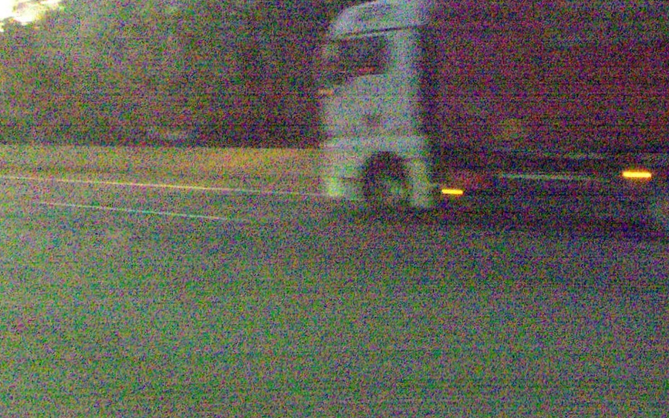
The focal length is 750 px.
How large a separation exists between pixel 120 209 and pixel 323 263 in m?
7.02

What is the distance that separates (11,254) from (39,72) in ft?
184

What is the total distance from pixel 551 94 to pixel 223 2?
187 feet

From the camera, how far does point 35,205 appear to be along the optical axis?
15438mm

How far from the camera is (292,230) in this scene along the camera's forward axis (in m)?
11.0

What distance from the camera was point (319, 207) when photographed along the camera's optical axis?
13.8 meters

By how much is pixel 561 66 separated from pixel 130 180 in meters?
14.4

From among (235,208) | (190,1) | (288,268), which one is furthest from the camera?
(190,1)

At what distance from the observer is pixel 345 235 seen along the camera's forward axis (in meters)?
10.4

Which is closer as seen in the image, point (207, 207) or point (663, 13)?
point (663, 13)

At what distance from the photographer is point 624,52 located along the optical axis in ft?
29.3

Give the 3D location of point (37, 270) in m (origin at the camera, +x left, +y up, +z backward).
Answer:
(2.97, -0.57, -8.70)

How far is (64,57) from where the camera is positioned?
2456 inches

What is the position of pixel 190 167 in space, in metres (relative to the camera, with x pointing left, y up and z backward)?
(4.57, 1.37, -26.13)

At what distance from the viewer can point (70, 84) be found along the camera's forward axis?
6460cm

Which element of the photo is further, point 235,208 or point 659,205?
point 235,208

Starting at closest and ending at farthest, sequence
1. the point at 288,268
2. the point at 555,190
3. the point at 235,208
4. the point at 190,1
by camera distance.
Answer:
the point at 288,268, the point at 555,190, the point at 235,208, the point at 190,1

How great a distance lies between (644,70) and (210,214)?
7.45 meters

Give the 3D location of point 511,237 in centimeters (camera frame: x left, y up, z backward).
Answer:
(-227, -39, -962)

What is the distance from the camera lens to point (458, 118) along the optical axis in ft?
36.0

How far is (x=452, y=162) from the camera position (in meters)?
11.3

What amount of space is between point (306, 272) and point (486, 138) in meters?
4.22
